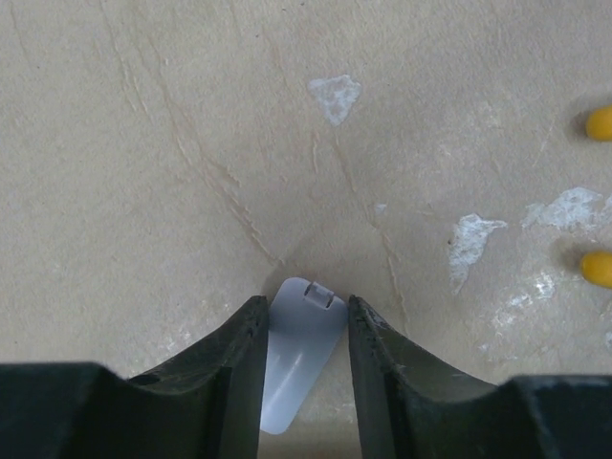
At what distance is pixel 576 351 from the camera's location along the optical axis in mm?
148

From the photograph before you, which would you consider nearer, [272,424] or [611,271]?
[611,271]

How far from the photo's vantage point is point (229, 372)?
79mm

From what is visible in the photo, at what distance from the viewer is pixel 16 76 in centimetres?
15.2

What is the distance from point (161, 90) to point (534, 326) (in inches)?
6.28

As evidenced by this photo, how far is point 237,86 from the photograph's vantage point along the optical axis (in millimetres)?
147

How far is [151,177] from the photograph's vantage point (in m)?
0.153

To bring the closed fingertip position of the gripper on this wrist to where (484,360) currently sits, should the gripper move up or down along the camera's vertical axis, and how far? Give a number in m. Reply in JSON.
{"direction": "down", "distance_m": 0.021}

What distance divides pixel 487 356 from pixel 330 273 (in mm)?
66

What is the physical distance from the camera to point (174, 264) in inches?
6.13

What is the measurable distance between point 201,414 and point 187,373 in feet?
0.063

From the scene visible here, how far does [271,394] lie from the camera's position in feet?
0.500

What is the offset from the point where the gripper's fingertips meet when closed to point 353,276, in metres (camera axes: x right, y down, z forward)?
(0.016, -0.011, 0.004)

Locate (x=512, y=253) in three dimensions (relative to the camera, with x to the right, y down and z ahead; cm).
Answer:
(7.4, 0.9, 14.6)

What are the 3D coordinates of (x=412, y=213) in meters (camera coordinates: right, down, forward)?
(0.038, -0.006, 0.147)

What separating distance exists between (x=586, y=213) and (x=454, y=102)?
0.061 metres

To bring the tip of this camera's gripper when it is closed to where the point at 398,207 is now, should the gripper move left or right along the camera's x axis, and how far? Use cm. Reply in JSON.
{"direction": "right", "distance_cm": 3.2}

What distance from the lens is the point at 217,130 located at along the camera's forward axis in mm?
149

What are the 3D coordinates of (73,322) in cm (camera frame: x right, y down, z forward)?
(-9.0, 3.6, 16.1)

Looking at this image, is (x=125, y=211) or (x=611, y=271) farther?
(x=125, y=211)

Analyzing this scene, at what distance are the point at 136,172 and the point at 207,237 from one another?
35 mm

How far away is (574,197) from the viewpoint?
14.3cm

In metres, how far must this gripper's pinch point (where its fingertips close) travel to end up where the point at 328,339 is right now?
0.014

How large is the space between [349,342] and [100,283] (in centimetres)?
9.7
